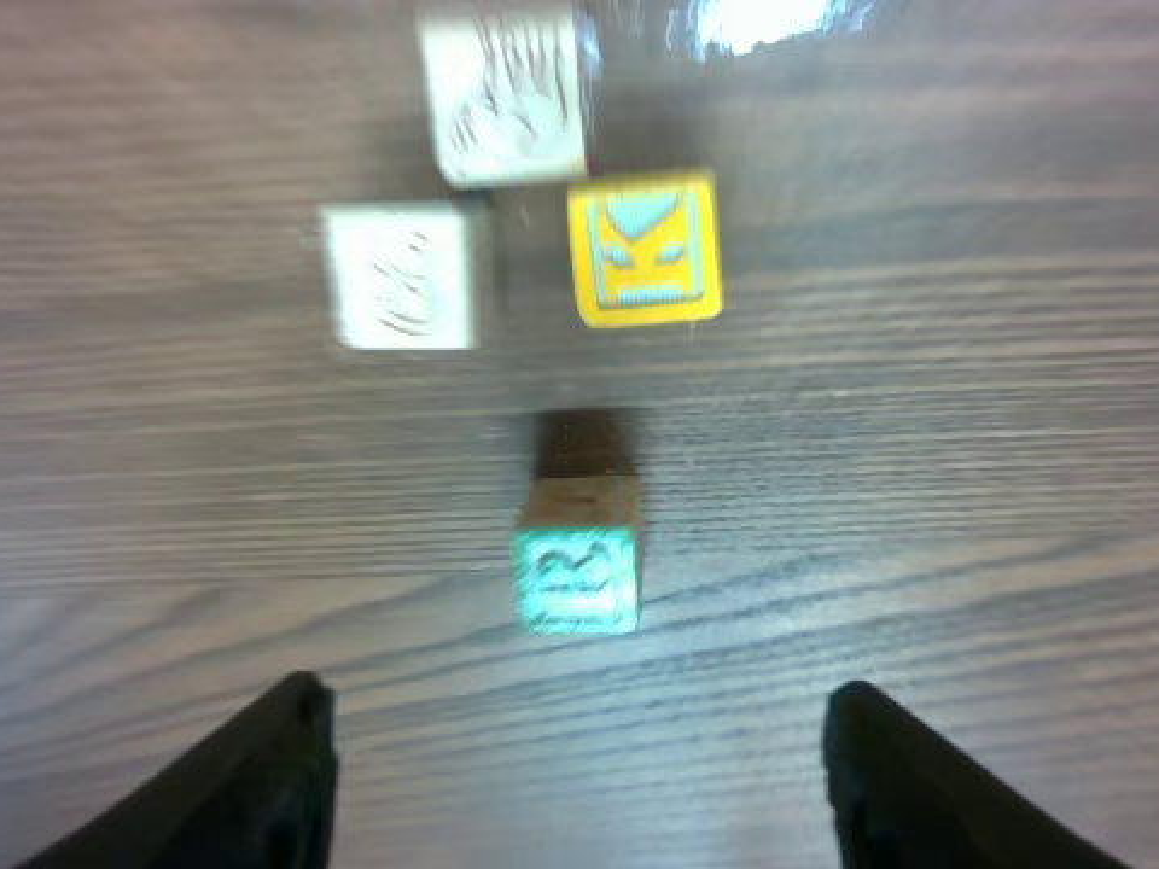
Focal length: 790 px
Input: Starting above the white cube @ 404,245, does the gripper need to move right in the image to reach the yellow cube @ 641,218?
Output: yes
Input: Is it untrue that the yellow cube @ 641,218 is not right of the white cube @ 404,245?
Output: yes
